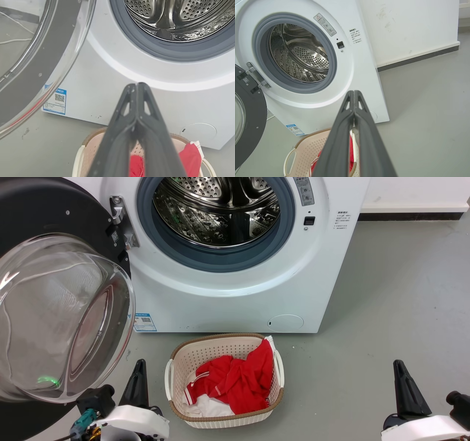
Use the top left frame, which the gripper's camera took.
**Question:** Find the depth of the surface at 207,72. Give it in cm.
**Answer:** The camera is 49.7 centimeters from the surface at 207,72.

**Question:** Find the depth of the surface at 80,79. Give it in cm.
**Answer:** The camera is 55.5 centimeters from the surface at 80,79.

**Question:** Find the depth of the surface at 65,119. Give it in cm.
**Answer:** The camera is 69.8 centimeters from the surface at 65,119.

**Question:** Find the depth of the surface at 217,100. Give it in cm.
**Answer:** The camera is 53.0 centimeters from the surface at 217,100.

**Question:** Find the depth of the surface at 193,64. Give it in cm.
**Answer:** The camera is 49.1 centimeters from the surface at 193,64.

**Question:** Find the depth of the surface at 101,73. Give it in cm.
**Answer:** The camera is 53.2 centimeters from the surface at 101,73.

